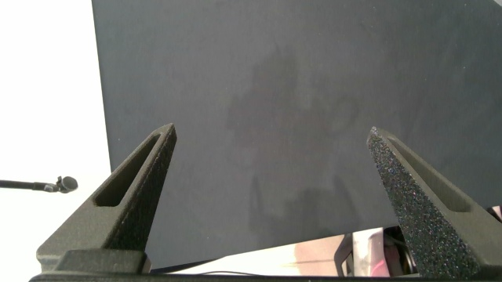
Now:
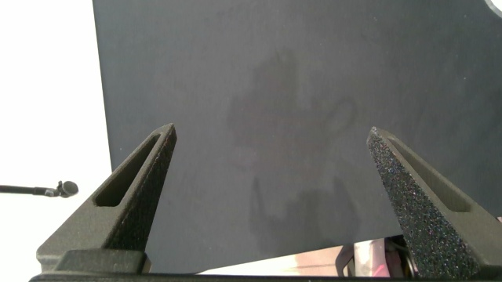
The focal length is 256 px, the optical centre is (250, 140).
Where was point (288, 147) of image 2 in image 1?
[286, 137]
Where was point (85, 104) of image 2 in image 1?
[83, 95]
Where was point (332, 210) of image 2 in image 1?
[331, 199]
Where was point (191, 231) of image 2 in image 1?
[190, 221]
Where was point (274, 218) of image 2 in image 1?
[272, 208]
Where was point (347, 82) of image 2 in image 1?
[346, 72]
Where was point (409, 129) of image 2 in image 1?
[407, 119]
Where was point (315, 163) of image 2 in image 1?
[314, 153]
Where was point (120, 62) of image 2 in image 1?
[118, 53]
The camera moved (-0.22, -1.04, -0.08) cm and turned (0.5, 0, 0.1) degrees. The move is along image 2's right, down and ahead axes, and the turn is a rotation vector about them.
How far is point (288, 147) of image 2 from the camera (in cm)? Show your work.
Same point in image 1: (286, 137)
Lens distortion: small
With the camera's turn undone = (286, 137) rotated by (-0.5, 0, -0.1) degrees = (286, 139)
Disparity in y = 139 - 147 = -8 px, too small to triangulate
Estimated depth ~ 33.4 cm
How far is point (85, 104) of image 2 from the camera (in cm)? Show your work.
Same point in image 1: (83, 95)
Lens distortion: small
With the camera's turn undone = (83, 95) rotated by (-0.5, 0, -0.1) degrees = (83, 98)
Disparity in y = 98 - 104 = -6 px, too small to triangulate
Estimated depth ~ 40.7 cm
